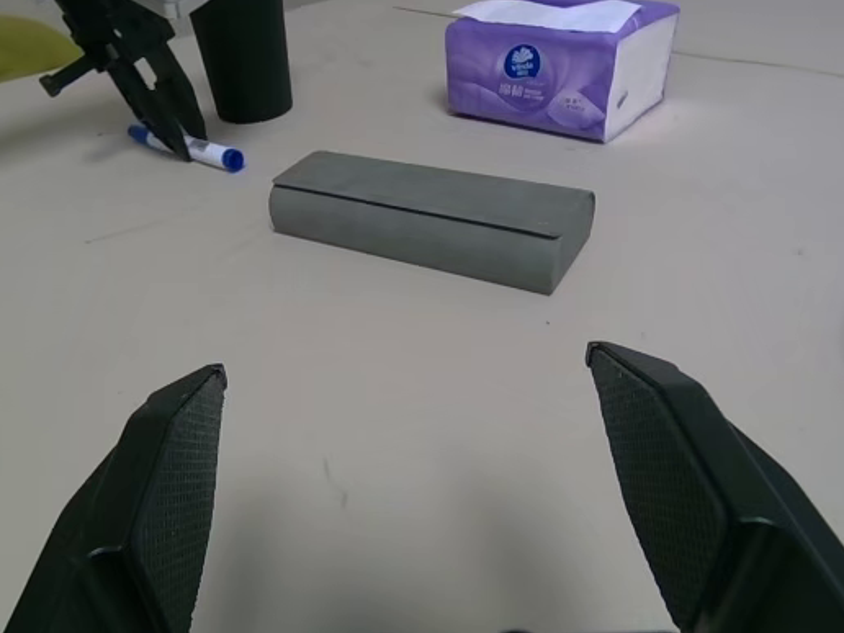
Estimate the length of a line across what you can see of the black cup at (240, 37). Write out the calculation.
Physical size ~ 6.3 cm
Edge pixels: (198, 41), (285, 34)
Apparent size = sqrt((285 - 198)**2 + (41 - 34)**2) = 87 px
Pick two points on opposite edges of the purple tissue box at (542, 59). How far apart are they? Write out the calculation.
Physical size ~ 14.9 cm
Edge pixels: (446, 46), (665, 76)
Apparent size = sqrt((665 - 446)**2 + (76 - 46)**2) = 221 px
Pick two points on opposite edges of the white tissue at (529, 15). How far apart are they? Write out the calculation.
Physical size ~ 10.6 cm
Edge pixels: (462, 15), (632, 15)
Apparent size = 632 - 462 = 170 px
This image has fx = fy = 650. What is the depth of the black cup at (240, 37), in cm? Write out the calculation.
Distance = focal length * physical size / apparent size = 650 * 6.3 / 87 = 47.1 cm
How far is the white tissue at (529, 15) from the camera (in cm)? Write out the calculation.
Distance = focal length * physical size / apparent size = 650 * 10.6 / 170 = 40.5 cm
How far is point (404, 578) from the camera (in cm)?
18.3
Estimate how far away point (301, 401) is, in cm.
24.5
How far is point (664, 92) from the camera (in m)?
0.465
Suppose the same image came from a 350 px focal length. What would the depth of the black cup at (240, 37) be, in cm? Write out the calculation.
Distance = focal length * physical size / apparent size = 350 * 6.3 / 87 = 25.3 cm
